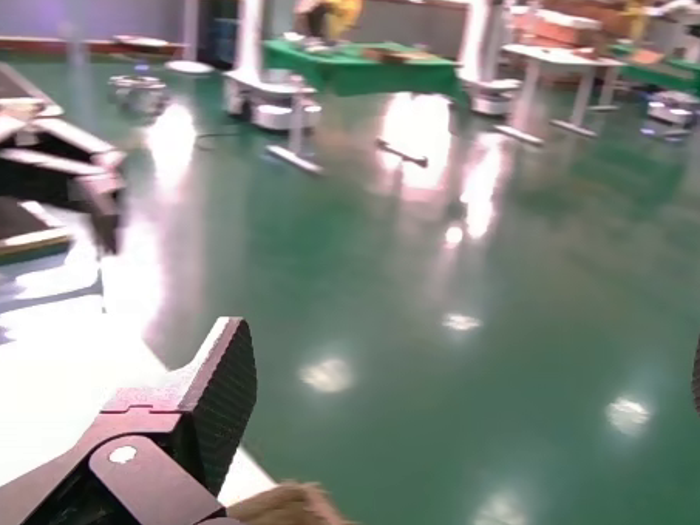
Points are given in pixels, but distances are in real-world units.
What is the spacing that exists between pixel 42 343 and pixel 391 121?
4466mm

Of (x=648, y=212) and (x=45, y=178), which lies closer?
(x=45, y=178)

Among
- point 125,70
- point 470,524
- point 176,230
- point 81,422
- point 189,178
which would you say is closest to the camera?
point 81,422

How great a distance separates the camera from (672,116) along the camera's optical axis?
6.562 m

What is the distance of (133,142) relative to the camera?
4.357 m

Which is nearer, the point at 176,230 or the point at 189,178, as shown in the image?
the point at 176,230

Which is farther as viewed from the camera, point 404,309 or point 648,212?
point 648,212

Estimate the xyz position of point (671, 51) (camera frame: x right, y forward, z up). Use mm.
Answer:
(3467, 7004, 2280)

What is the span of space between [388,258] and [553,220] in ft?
3.957

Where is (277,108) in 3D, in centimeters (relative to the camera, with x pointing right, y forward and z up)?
(-47.5, 473.5, 104.0)

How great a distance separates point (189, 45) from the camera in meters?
5.901

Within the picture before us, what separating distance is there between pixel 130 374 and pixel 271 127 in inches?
154.41

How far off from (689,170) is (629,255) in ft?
6.665

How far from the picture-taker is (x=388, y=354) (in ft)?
7.993

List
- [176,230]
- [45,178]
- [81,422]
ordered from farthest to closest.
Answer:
[176,230]
[81,422]
[45,178]

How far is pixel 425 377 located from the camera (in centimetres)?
231.7

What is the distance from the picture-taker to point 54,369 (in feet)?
3.511

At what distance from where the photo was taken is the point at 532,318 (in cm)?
273.0

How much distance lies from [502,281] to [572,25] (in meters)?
5.026

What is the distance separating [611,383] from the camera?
234.5 centimetres

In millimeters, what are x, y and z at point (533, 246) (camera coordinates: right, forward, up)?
(956, 3418, 83)

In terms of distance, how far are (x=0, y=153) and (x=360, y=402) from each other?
1.906 meters

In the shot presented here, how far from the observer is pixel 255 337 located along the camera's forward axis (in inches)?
97.93
